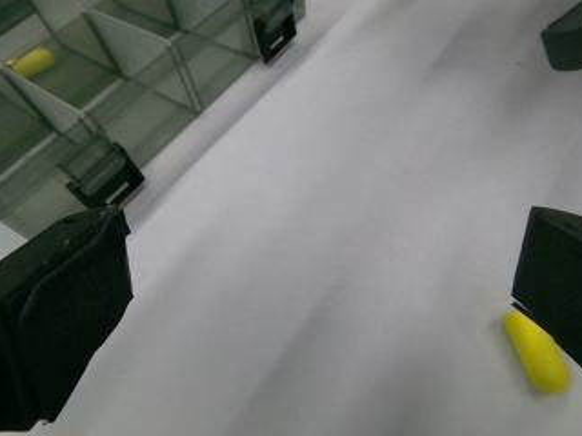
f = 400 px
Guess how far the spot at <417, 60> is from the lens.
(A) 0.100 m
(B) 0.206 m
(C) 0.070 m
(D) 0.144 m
B

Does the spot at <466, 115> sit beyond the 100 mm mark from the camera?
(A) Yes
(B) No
A

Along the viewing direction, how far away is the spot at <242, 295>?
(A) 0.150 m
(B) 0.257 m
A

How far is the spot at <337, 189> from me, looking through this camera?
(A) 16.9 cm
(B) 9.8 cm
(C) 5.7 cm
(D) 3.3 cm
A

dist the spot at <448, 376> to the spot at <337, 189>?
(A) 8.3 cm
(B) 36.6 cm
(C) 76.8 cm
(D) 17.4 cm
A

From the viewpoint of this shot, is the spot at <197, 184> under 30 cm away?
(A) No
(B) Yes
B

